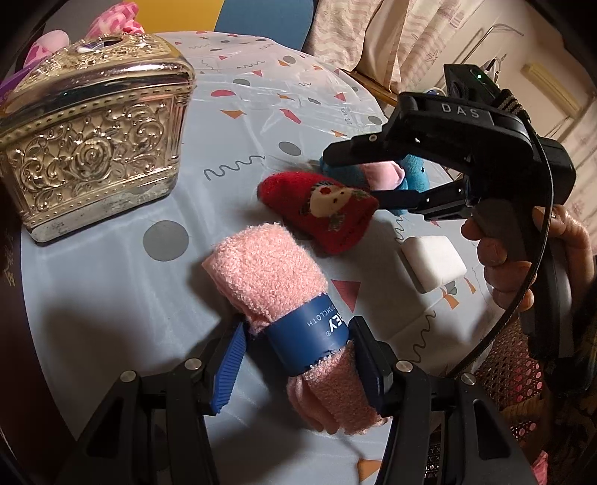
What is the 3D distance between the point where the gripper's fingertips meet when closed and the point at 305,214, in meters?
0.077

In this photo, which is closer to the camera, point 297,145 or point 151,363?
point 151,363

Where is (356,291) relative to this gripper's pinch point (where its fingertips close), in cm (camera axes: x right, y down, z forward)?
(4.5, -1.2, 3.5)

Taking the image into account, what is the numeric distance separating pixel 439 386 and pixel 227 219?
0.155 m

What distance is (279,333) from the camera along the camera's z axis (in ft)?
0.325

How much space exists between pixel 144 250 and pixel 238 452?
4.92 inches

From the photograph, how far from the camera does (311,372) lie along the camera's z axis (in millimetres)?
94

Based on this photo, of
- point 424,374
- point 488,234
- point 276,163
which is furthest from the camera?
point 276,163

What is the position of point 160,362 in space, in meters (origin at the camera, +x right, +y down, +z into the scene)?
(-0.068, 0.051, 0.092)

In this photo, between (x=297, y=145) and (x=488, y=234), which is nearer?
(x=488, y=234)

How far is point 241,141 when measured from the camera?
8.25 inches

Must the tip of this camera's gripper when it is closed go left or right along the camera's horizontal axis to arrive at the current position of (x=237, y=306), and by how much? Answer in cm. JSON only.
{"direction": "left", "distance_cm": 2.8}

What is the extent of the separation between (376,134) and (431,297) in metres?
0.164

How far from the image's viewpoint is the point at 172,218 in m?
0.136

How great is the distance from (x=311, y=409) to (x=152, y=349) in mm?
84

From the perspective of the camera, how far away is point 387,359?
0.079m

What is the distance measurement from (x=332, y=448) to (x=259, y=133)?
0.293 m

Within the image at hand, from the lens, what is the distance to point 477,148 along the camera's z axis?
0.082 meters

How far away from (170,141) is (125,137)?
3.0 cm

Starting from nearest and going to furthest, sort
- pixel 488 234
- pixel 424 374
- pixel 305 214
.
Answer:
pixel 424 374
pixel 488 234
pixel 305 214

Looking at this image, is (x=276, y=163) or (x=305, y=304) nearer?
(x=305, y=304)

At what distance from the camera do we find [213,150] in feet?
0.611

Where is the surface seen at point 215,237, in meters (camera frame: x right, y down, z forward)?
(-0.053, -0.015, 0.143)

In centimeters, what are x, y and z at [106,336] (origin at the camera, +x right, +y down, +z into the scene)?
(-9.9, 3.9, 8.4)

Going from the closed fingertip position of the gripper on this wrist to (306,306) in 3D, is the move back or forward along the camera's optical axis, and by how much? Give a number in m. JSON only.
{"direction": "back", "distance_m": 0.028}

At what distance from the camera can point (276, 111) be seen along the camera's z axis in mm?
275

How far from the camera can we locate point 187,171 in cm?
16.1
